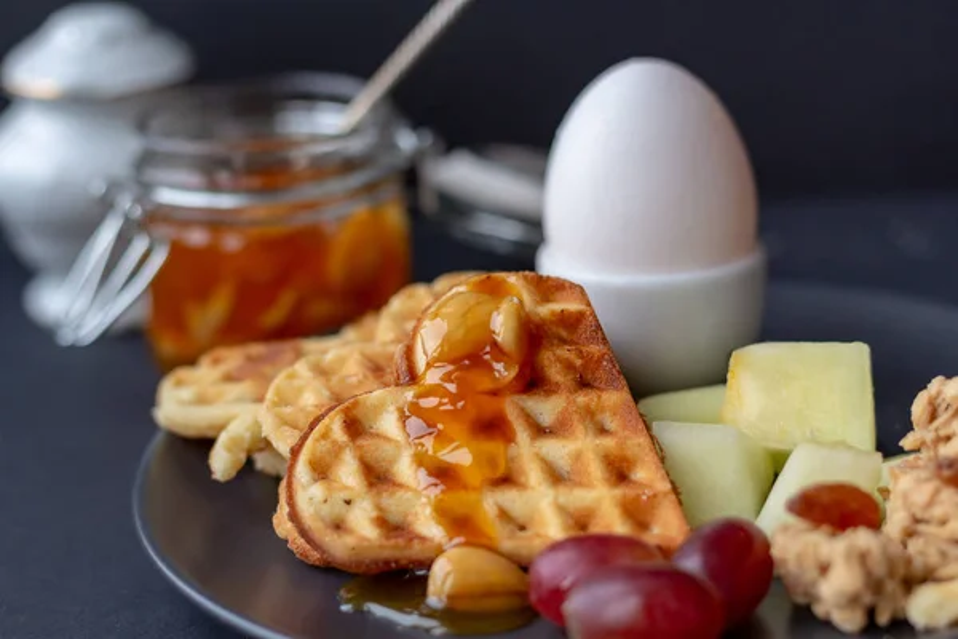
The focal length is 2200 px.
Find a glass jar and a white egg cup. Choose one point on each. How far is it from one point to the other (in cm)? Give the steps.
Glass jar: pixel (265, 214), depth ≈ 53.0 cm
White egg cup: pixel (674, 318), depth ≈ 46.0 cm
Difference in the image plane ≈ 9.6 cm
Depth difference = 53.0 − 46.0 = 7.0 cm
Straight-line distance = √(difference in the image plane² + depth difference²) = √(9.6² + 7.0²) = 11.9 cm
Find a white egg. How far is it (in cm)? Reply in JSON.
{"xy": [649, 176], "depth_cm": 45.8}
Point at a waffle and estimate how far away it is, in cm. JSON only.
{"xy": [545, 456], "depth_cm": 41.4}
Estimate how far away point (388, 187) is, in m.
0.55
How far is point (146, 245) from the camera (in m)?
0.54
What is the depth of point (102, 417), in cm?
53.3
